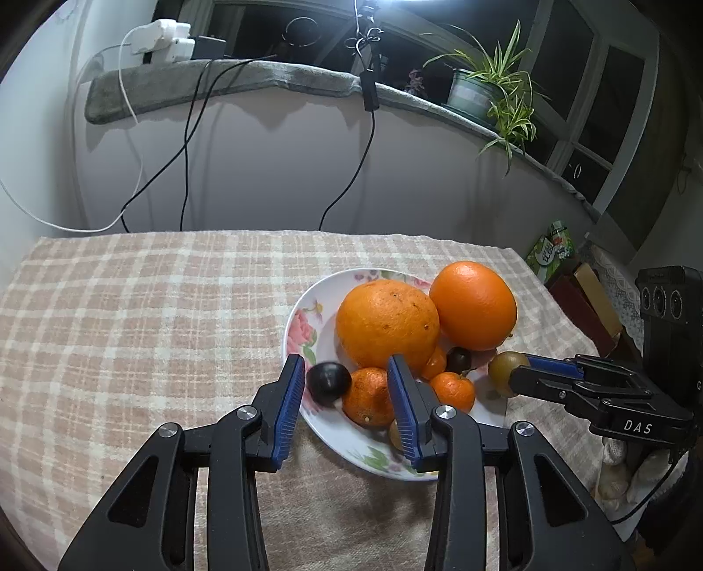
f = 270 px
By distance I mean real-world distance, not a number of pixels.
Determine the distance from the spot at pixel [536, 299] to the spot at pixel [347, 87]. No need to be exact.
Roughly 45 cm in a straight line.
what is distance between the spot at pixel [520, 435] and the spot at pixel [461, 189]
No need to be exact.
Close to 58 cm.
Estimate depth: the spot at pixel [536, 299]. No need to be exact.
Around 37 cm.
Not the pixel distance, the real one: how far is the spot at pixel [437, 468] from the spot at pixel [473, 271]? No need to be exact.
Close to 16 cm.
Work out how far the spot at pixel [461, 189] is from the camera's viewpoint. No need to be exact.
Approximately 53 cm.
